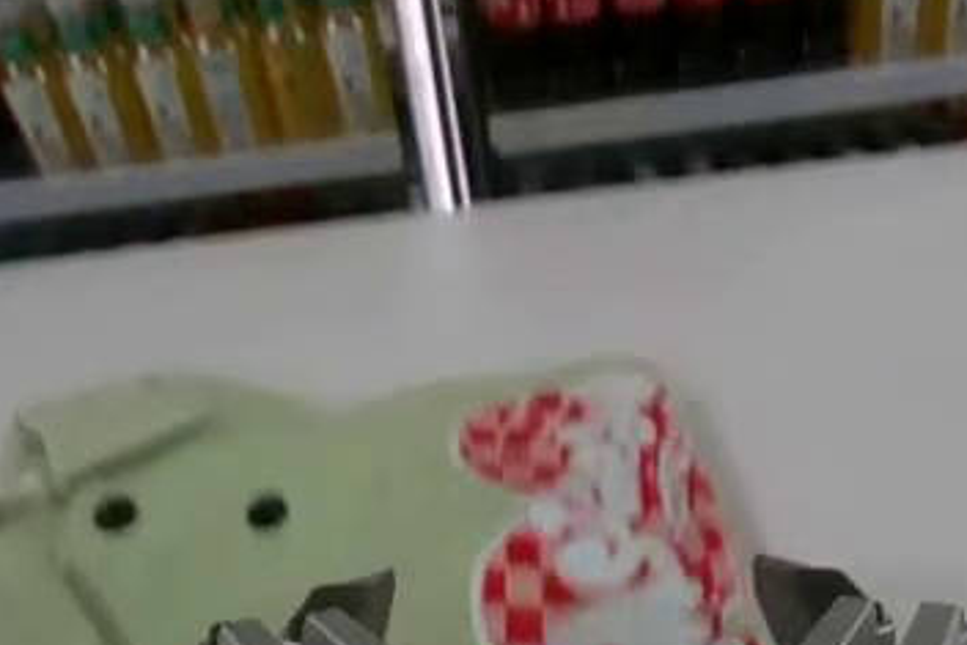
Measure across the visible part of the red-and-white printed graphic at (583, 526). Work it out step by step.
Physical span ≈ 7.8 cm
Edges: (499, 535), (720, 512)
Apparent span = √((720 − 499)² + (535 − 512)²) = 222 px
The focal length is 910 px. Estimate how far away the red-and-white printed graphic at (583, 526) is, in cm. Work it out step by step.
Depth = focal length × physical span ÷ apparent span = 910 × 7.8 ÷ 222 = 32.0 cm
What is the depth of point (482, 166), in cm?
101.3
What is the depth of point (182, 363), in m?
0.464
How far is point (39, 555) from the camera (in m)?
0.337
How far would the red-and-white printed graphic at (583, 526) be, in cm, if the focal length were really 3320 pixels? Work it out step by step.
Depth = focal length × physical span ÷ apparent span = 3320 × 7.8 ÷ 222 = 116.6 cm
